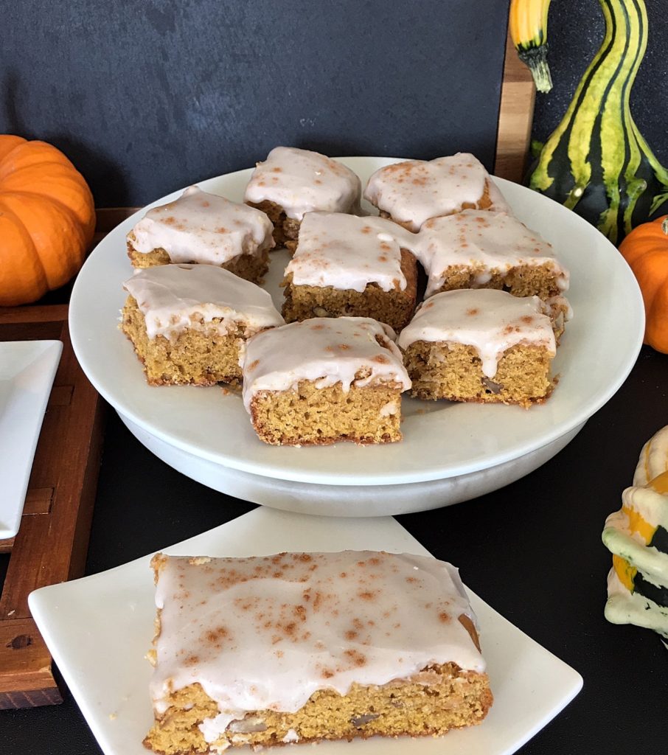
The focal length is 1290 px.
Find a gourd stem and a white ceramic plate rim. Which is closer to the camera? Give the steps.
Gourd stem: at (537, 66), depth ≈ 70.3 cm
White ceramic plate rim: at (422, 425), depth ≈ 61.7 cm
Compare the depths: 61.7 < 70.3
Answer: white ceramic plate rim
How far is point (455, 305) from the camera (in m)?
0.633
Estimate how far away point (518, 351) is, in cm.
61.4
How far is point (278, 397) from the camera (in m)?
0.595
